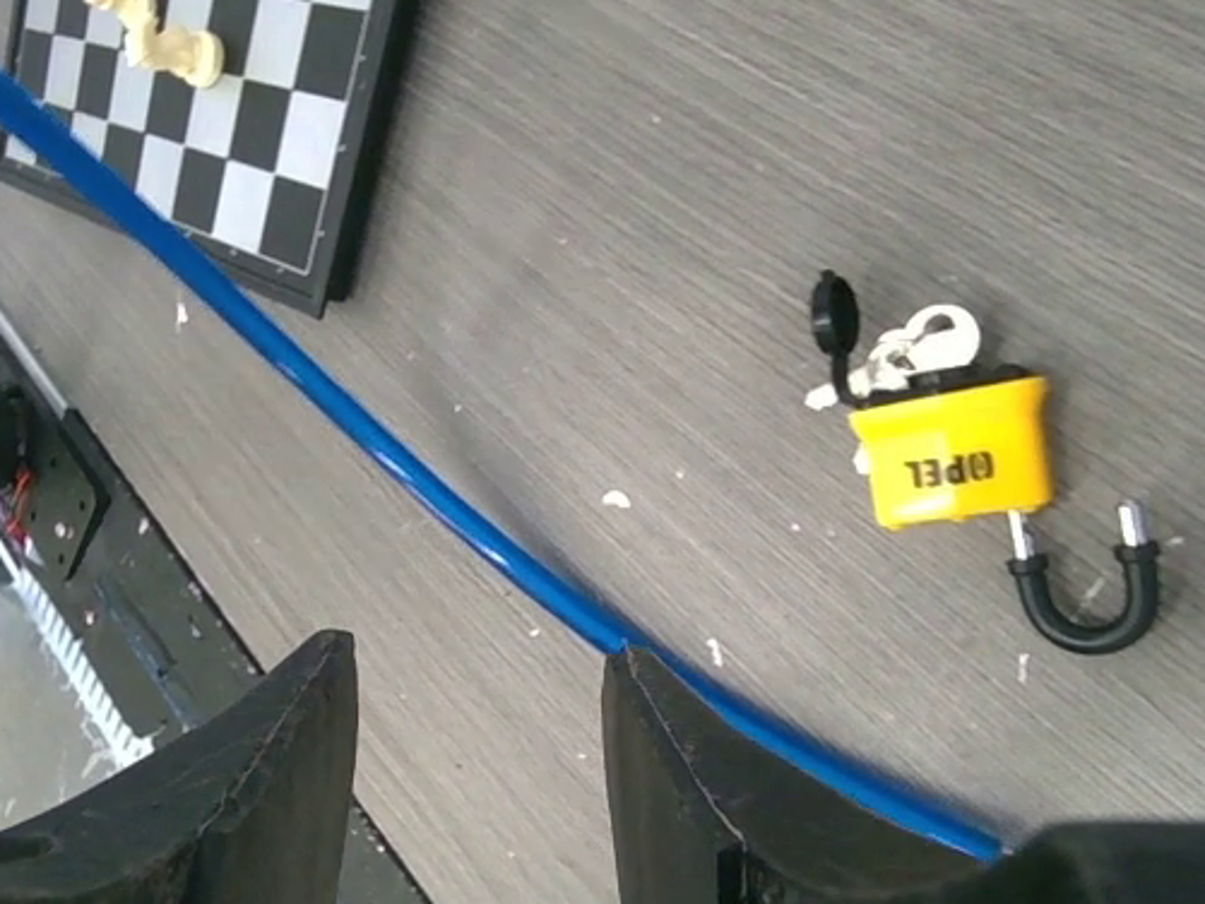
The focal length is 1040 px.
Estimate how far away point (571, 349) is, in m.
0.38
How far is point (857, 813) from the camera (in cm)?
8.4
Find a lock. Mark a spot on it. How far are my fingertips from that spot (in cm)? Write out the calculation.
Where the fingertips would meet: at (477, 659), depth ≈ 14.9 cm
Lock: at (941, 407), depth ≈ 27.4 cm
Forward = object depth − fingertip depth = 27.4 − 14.9 = 12.5 cm
Right of the fingertips ≈ 12.0 cm
Down from the fingertips ≈ -5.2 cm
Total distance = √(forward² + right² + down²) = √(12.5² + 12.0² + (-5.2)²) = 18.1 cm
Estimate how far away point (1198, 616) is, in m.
0.27
